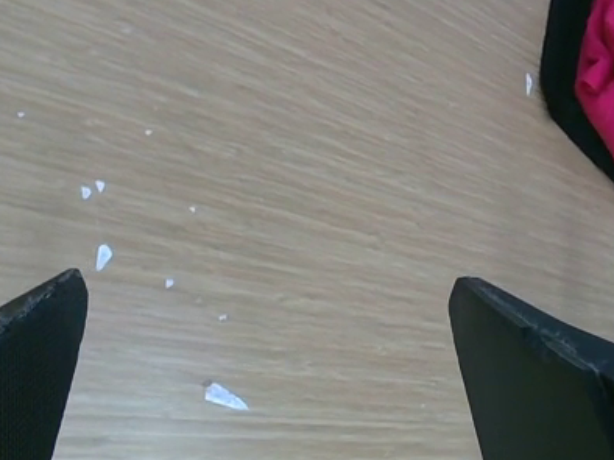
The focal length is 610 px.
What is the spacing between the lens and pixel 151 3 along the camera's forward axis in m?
0.42

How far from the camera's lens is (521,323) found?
0.11 m

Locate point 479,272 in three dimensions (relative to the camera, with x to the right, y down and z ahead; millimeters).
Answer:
(165, 40, 594)

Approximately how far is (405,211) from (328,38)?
165 millimetres

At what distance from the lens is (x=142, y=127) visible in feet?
1.33

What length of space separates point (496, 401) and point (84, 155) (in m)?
0.32

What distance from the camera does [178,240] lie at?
0.41 m

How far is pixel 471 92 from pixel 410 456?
0.36 m

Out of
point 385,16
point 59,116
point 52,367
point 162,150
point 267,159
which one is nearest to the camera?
point 52,367

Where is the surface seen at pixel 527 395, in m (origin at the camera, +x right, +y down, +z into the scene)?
(0.039, 0.029, 0.109)

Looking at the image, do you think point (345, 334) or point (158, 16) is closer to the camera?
point (158, 16)

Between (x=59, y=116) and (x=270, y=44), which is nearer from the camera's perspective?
(x=59, y=116)

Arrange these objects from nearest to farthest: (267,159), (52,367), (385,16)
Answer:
(52,367) → (267,159) → (385,16)

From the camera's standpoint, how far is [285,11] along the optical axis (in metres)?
0.50

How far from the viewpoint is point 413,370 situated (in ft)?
1.71

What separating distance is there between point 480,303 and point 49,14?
1.148 feet

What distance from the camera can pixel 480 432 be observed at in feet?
0.44

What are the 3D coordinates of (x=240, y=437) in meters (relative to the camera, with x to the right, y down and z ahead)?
(-0.045, 0.140, 0.416)

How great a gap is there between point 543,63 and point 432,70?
204 mm

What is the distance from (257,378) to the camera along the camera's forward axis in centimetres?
43.1

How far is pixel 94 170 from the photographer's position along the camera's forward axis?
38.0 centimetres

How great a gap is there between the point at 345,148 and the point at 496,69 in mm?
255

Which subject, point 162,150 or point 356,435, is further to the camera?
point 356,435
